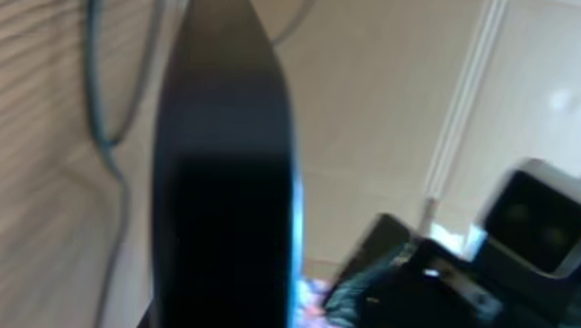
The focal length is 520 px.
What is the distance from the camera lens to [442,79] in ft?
3.052

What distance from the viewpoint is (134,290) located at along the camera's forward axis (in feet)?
1.866

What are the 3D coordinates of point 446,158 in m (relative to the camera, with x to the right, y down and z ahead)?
(0.276, -0.013, 0.983)

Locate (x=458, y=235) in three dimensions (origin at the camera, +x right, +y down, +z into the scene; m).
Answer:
(0.309, 0.131, 1.040)

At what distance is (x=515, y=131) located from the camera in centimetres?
96.5

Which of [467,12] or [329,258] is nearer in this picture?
[467,12]

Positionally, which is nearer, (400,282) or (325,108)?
(400,282)

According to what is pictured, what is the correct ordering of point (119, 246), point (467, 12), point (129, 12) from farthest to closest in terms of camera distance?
point (467, 12), point (119, 246), point (129, 12)

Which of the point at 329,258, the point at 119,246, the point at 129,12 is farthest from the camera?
the point at 329,258

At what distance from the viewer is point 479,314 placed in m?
0.278

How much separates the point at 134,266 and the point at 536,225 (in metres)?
0.397

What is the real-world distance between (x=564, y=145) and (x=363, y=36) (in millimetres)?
402

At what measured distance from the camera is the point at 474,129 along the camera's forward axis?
0.964 meters

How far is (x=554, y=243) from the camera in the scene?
0.262 metres

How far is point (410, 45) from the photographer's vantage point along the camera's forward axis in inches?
35.78

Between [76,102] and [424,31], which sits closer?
[76,102]

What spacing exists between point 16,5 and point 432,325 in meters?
0.245

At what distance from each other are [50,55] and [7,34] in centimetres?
4.2

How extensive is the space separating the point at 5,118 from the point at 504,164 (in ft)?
3.064

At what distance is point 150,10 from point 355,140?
641 millimetres

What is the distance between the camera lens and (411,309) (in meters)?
0.288

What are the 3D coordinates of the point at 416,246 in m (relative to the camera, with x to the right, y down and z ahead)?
(0.066, 0.044, 0.295)

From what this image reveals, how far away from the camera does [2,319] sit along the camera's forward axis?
0.233 meters
